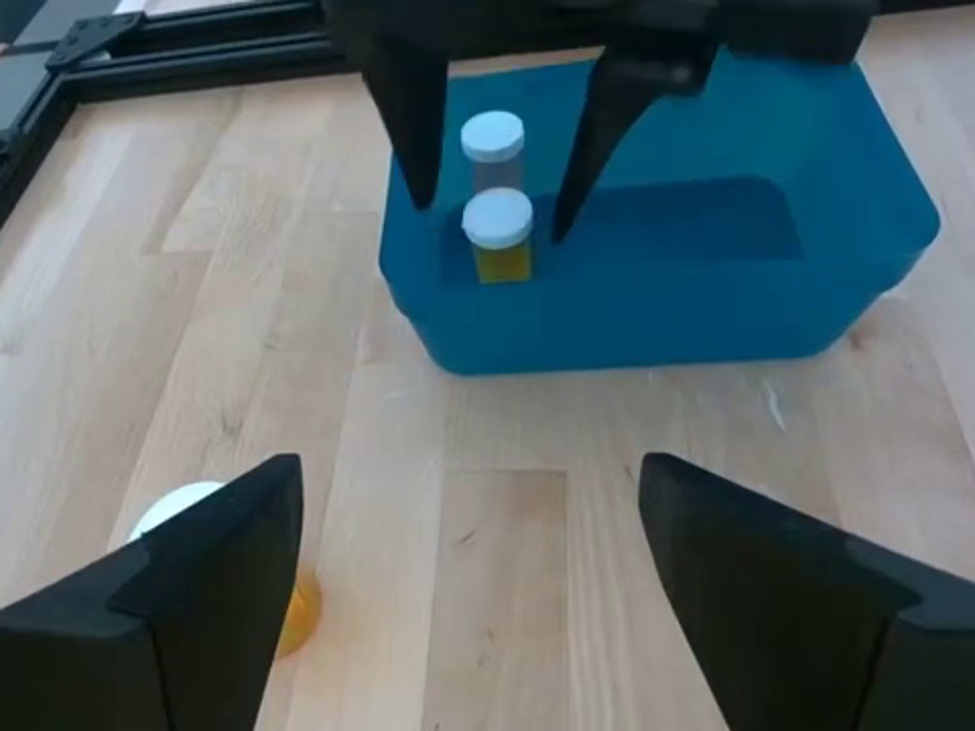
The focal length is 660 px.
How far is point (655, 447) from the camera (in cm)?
25.4
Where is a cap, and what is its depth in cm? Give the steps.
Position in the image: (498, 212)
Edges: (464, 219), (531, 219)
Size in the image = 531 - 464 = 67 px
Real size: about 2.5 cm
Distance = focal length * real size / size in the image = 660 * 2.5 / 67 = 24.6 cm
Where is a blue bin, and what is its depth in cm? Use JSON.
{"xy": [760, 216], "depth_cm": 30.3}
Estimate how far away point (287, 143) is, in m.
0.405
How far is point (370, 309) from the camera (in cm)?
31.9
